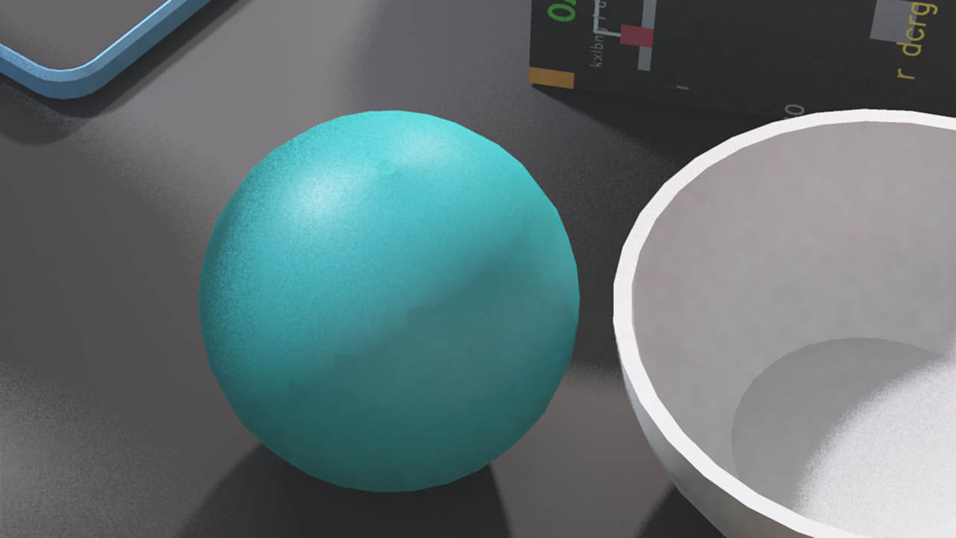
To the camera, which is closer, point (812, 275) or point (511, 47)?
point (812, 275)

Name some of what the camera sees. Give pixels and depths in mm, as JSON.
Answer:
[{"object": "ball", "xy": [388, 301], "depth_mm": 355}]

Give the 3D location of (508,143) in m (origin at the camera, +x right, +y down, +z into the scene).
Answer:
(0.007, -0.026, 0.462)

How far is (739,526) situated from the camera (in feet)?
1.169

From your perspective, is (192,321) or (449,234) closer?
(449,234)

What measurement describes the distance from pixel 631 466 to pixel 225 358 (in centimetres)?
8.2

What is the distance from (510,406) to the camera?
0.369m

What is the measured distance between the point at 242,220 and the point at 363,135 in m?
0.025

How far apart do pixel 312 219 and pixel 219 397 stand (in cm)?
6.8

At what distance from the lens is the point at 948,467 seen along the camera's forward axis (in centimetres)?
40.2

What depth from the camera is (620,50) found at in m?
0.462

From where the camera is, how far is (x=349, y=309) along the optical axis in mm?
355

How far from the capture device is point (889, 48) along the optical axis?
1.467 feet

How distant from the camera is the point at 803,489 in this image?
398 millimetres

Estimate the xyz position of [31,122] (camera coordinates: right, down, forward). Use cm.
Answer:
(-9.4, -3.1, 46.5)

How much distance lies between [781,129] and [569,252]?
53 millimetres

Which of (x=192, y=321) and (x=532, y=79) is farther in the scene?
(x=532, y=79)

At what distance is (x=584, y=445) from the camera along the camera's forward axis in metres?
0.409
